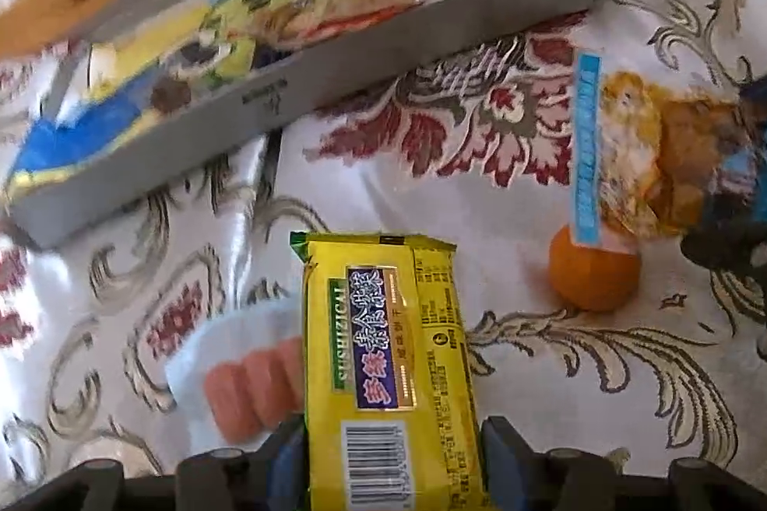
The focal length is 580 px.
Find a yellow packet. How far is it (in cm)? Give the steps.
Position in the image: (388, 400)
Endpoints: (306, 393), (469, 381)
Apparent size = √((469 - 306)² + (393 - 381)²) = 163 px
Real size ≈ 4.5 cm
Depth = focal length × real size / apparent size = 580 × 4.5 / 163 = 16.0 cm
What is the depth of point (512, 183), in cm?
24.5
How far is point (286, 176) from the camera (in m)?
0.268
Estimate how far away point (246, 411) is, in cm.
21.0
